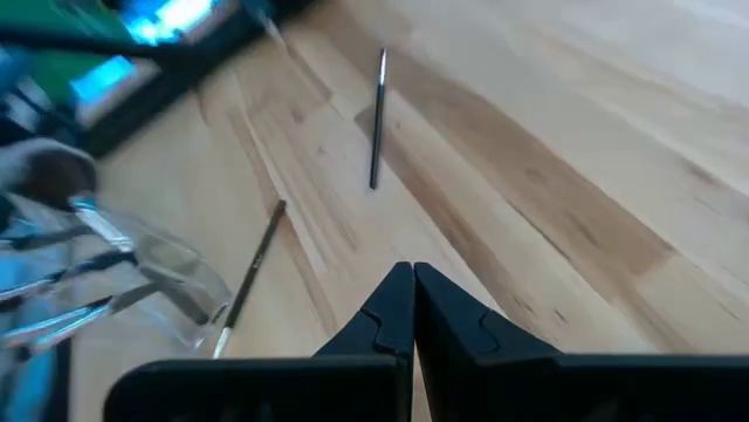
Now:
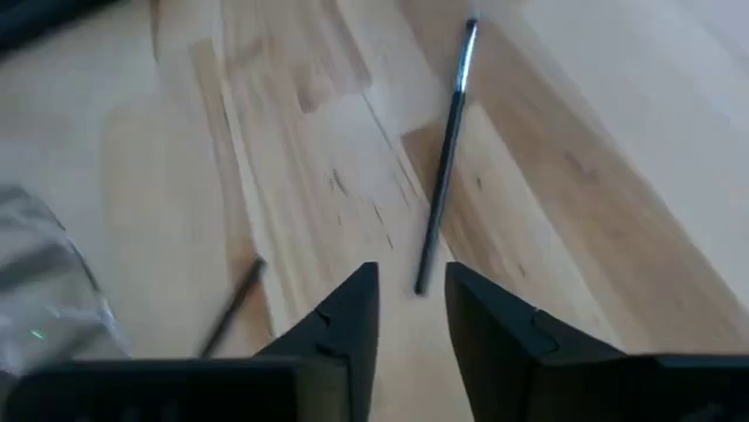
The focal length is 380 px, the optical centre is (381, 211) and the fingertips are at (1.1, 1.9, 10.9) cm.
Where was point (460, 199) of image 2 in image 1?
[388, 136]
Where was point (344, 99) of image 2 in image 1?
[319, 109]
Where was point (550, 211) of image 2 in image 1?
[439, 128]
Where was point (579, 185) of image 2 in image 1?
[451, 110]
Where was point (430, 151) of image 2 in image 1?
[370, 120]
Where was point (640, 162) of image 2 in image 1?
[480, 89]
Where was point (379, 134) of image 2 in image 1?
[341, 120]
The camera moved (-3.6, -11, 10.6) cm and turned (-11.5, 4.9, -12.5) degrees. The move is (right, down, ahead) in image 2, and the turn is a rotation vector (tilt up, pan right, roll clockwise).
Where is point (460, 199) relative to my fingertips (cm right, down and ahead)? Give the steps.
Same point in image 1: (388, 136)
Lens distortion: small
Without the rotation = (388, 136) rotated by (11.5, -4.9, 12.5) degrees = (381, 53)
Parallax in y = 53 - 199 = -146 px
Pixels from centre = 53 - 211 = -158 px
Depth = (focal length * move down - pixels from centre * move ahead) / parallax = (380 * (-11) - (-158) * 10.6) / (-146) = (-4180 - (-1674.8)) / (-146) = -2505.2 / (-146) = 17.2 cm
Right of the camera = (x - centre x) * depth / focal length = (460 - 381) * 17.2 / 380 = 3.6 cm
Down from the camera = (y - centre y) * depth / focal length = (199 - 211) * 17.2 / 380 = -0.5 cm
Offset = (right, down, depth) - fingertips = (3.6, -0.5, 17.2) - (1.1, 1.9, 10.9) = (2.5, -2.4, 6.3) cm
Between the fingers? no
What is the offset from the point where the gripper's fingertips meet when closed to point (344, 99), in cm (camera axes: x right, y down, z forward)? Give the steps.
Same point in image 1: (319, 109)
Lens distortion: small
Without the rotation = (319, 109) rotated by (11.5, -4.9, 12.5) degrees = (314, 3)
Parallax in y = 3 - 99 = -96 px
Pixels from centre = 3 - 211 = -208 px
Depth = (focal length * move down - pixels from centre * move ahead) / parallax = (380 * (-11) - (-208) * 10.6) / (-96) = (-4180 - (-2204.8)) / (-96) = -1975.2 / (-96) = 20.6 cm
Right of the camera = (x - centre x) * depth / focal length = (344 - 381) * 20.6 / 380 = -2.0 cm
Down from the camera = (y - centre y) * depth / focal length = (99 - 211) * 20.6 / 380 = -6.1 cm
Offset = (right, down, depth) - fingertips = (-2.0, -6.1, 20.6) - (1.1, 1.9, 10.9) = (-3.1, -8.0, 9.7) cm
Between the fingers? no
